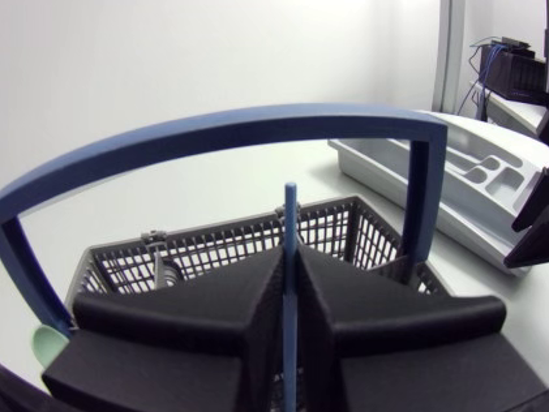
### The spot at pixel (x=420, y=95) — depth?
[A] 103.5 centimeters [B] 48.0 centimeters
A

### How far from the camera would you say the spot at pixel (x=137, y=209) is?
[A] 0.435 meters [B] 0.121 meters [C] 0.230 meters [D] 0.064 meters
A

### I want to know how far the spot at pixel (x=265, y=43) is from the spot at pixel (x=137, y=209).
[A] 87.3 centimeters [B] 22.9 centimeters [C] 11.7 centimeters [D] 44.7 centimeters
D

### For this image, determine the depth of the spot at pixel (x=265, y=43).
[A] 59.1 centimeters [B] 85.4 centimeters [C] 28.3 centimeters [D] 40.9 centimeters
A

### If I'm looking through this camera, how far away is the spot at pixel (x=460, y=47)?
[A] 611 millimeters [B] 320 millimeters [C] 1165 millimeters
A

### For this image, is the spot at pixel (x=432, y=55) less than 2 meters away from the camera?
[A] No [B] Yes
B

